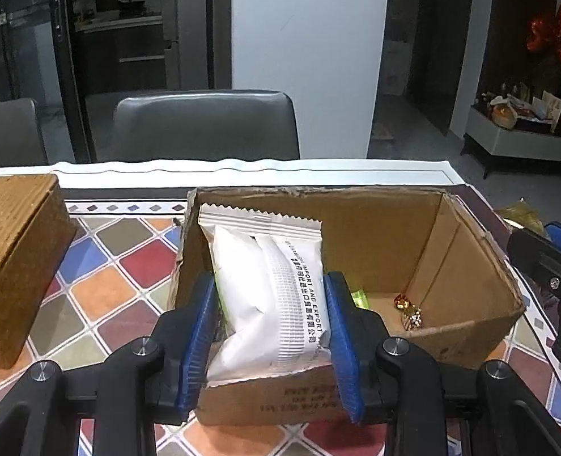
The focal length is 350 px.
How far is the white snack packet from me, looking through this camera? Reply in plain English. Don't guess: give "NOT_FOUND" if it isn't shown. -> Around 10.3 cm.
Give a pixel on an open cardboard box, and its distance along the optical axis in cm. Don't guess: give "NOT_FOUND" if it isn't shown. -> (x=460, y=254), 27.8 cm
